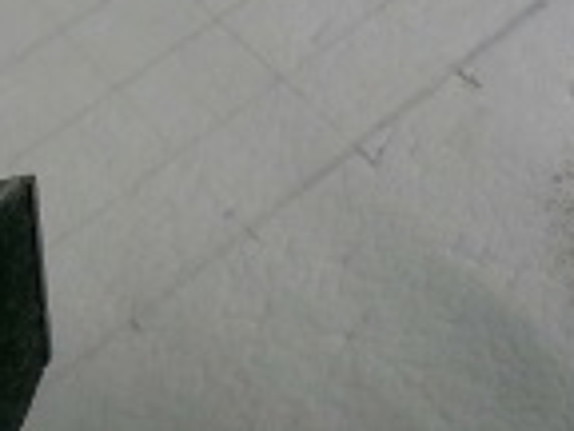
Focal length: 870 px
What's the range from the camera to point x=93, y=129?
6.1 in
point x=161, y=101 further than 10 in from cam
Nope
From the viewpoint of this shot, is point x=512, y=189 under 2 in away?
Nope
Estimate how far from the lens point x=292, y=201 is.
5.7 in
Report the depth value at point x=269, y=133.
6.0 in
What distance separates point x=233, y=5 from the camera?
6.6 in
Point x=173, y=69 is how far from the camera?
6.3 in
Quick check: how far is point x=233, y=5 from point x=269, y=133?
1.2 in
